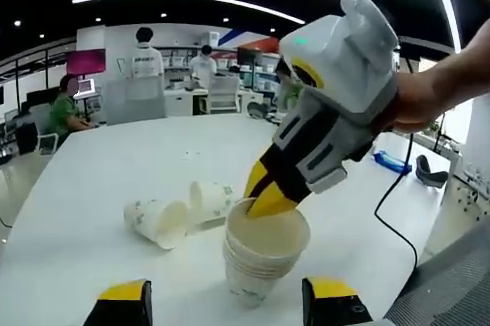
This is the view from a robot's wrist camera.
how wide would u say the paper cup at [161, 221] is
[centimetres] 6 cm.
